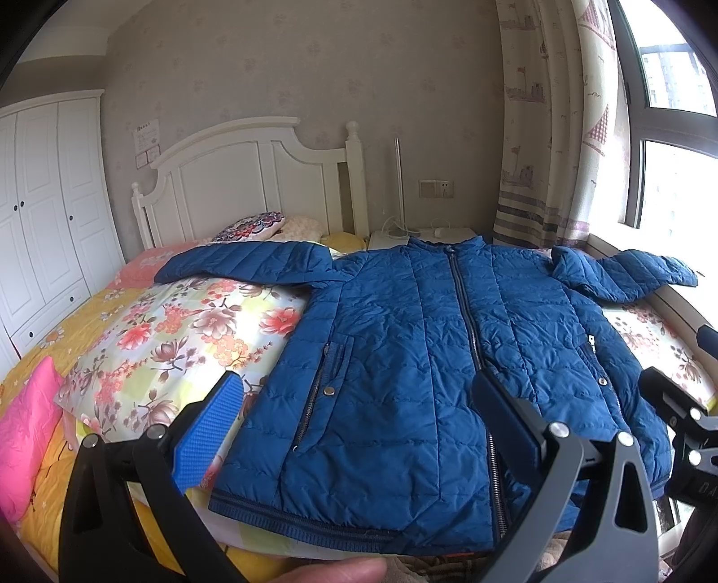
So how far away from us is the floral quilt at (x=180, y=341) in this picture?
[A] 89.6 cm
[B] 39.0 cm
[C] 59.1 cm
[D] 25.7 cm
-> B
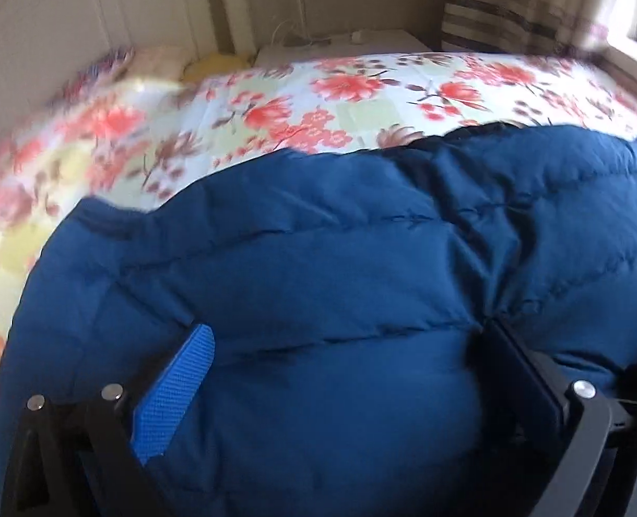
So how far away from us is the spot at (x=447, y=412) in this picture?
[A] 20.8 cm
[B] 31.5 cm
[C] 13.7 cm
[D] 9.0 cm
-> D
